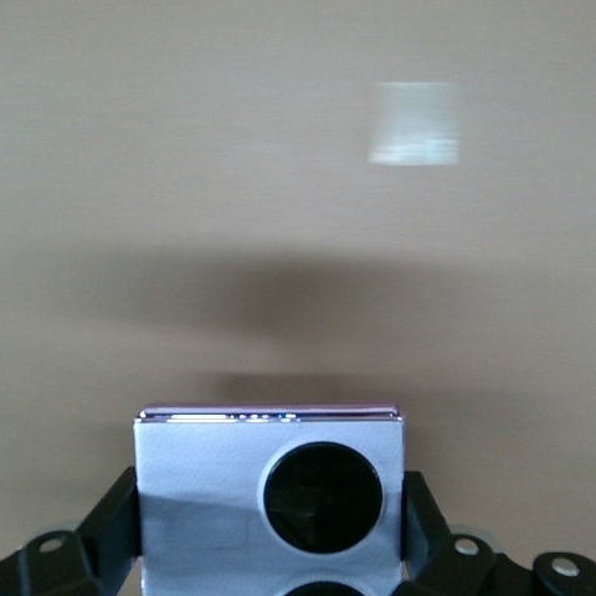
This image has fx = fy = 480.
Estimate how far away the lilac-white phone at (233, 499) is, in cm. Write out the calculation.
Actual span ≈ 7.1 cm
Opposite edges: (140, 499), (400, 499)
Span in pixels = 400 - 140 = 260 px
Depth = focal length * actual span / span in pixels = 480 * 7.1 / 260 = 13.1 cm
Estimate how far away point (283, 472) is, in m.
0.129
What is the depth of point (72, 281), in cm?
19.4
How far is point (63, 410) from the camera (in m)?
0.204
